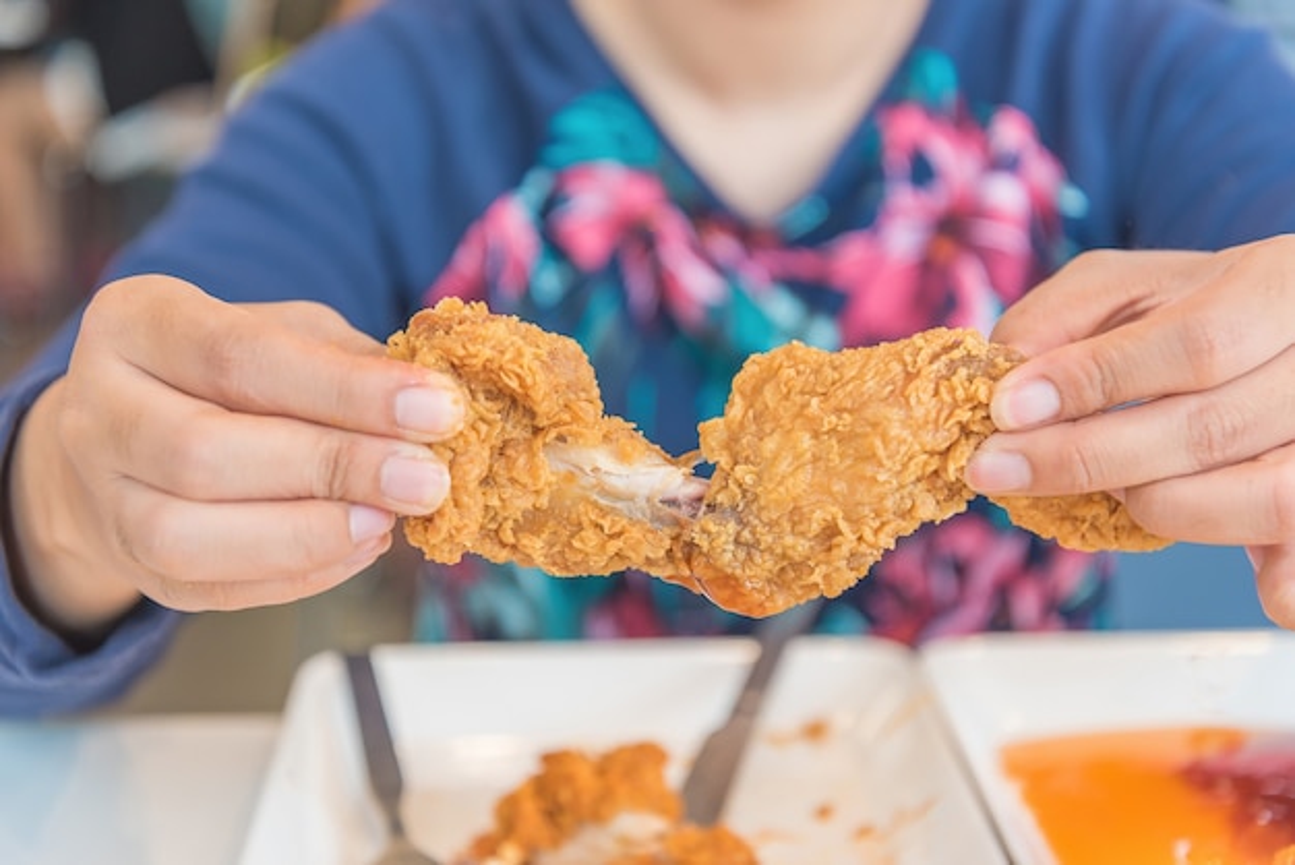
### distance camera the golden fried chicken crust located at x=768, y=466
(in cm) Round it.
about 38 cm

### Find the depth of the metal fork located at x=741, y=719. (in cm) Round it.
about 49 cm

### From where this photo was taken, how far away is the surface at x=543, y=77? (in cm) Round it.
about 58 cm

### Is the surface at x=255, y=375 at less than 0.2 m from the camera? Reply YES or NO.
NO

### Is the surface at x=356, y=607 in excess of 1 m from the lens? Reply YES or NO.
NO

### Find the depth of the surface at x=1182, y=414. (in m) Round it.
about 0.38 m

